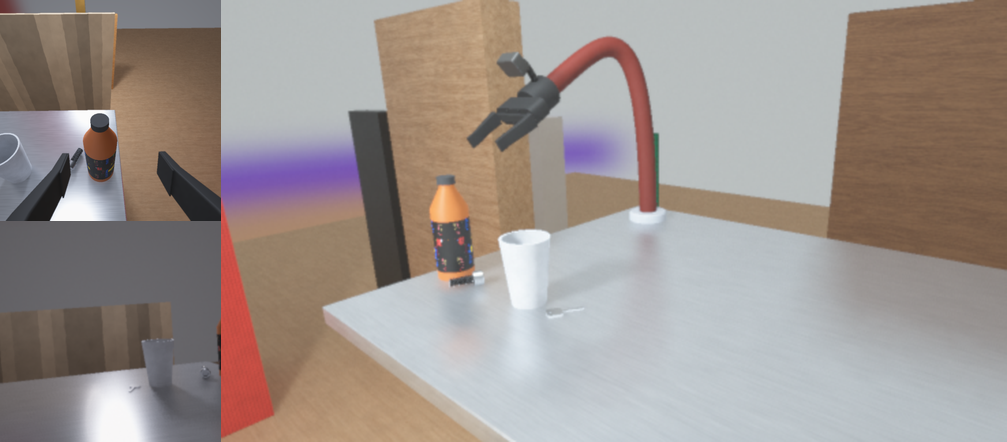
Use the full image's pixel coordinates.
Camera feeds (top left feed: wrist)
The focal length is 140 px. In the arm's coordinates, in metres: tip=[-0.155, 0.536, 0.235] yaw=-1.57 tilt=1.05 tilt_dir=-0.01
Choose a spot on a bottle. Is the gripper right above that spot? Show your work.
Bottle: pixel (100, 148)
Spot straight below the gripper: (108, 213)
Offset right in the image ≈ -0.013 m
Offset up in the image ≈ 0.066 m
Image right, in the arm's axes = (cos(yaw), sin(yaw)) = (cos(-1.57), sin(-1.57)) = (0.001, -1.000)
Image up, in the arm's axes = (-sin(yaw), cos(yaw)) = (1.000, 0.001)
Move = offset right · image right + offset up · image up = -0.013 · (0.001, -1.000) + 0.066 · (1.000, 0.001) = (0.066, 0.013) m
New position = tip + move = (-0.155, 0.536) + (0.066, 0.013) = (-0.089, 0.549) m
Length of the move = √(0.066² + 0.013²) = 0.067 m
Lined up (within 0.02 m)? 0.067 ≥ 0.02, so no
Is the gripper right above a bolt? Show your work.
Bolt: pixel (75, 159)
Spot straight below the gripper: (108, 213)
Offset right in the image ≈ -0.074 m
Offset up in the image ≈ 0.108 m
Image right, in the arm's axes = (cos(yaw), sin(yaw)) = (cos(-1.57), sin(-1.57)) = (0.001, -1.000)
Image up, in the arm's axes = (-sin(yaw), cos(yaw)) = (1.000, 0.001)
Move = offset right · image right + offset up · image up = -0.074 · (0.001, -1.000) + 0.108 · (1.000, 0.001) = (0.108, 0.074) m
New position = tip + move = (-0.155, 0.536) + (0.108, 0.074) = (-0.047, 0.610) m
Length of the move = √(0.108² + 0.074²) = 0.131 m
Lined up (within 0.02 m)? 0.131 ≥ 0.02, so no
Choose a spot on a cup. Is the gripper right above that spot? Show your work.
Cup: pixel (0, 153)
Spot straight below the gripper: (108, 213)
Offset right in the image ≈ -0.231 m
Offset up in the image ≈ 0.102 m
Image right, in the arm's axes = (cos(yaw), sin(yaw)) = (cos(-1.57), sin(-1.57)) = (0.001, -1.000)
Image up, in the arm's axes = (-sin(yaw), cos(yaw)) = (1.000, 0.001)
Move = offset right · image right + offset up · image up = -0.231 · (0.001, -1.000) + 0.102 · (1.000, 0.001) = (0.102, 0.231) m
New position = tip + move = (-0.155, 0.536) + (0.102, 0.231) = (-0.053, 0.767) m
Length of the move = √(0.102² + 0.231²) = 0.253 m
Lined up (within 0.02 m)? 0.253 ≥ 0.02, so no
